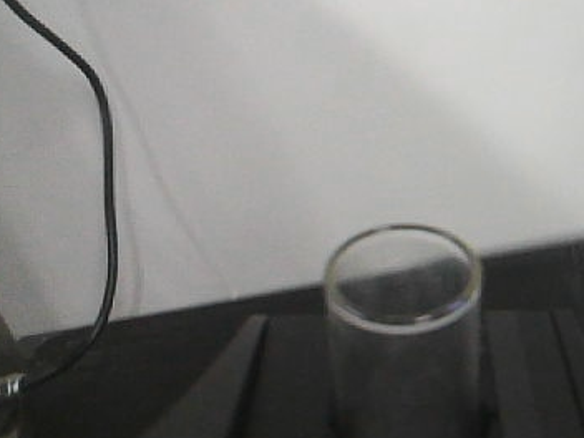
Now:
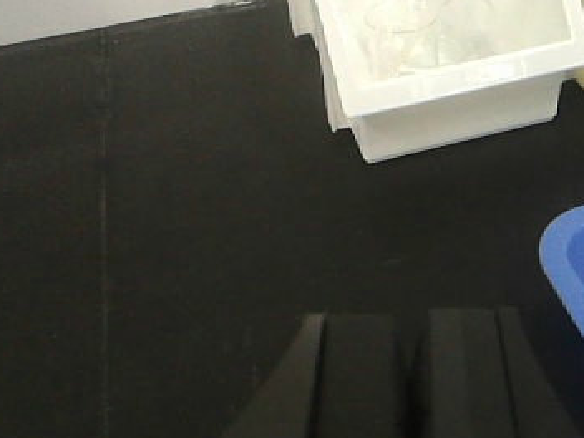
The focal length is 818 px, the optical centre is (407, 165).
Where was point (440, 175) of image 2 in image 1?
out of view
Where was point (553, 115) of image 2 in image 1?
out of view
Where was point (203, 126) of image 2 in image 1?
out of view
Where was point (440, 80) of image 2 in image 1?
out of view
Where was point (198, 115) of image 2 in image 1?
out of view
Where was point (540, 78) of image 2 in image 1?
out of view
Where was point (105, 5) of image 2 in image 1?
[572, 220]
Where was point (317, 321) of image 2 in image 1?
on the gripper
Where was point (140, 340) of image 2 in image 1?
out of view
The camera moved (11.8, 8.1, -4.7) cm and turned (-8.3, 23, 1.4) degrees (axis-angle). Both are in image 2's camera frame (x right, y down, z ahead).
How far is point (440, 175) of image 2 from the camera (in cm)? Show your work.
Match in image 1: out of view, so can't triangulate
Estimated depth ≈ 49.9 cm
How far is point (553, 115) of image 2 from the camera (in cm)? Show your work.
Match in image 1: out of view, so can't triangulate
Estimated depth ≈ 53.0 cm
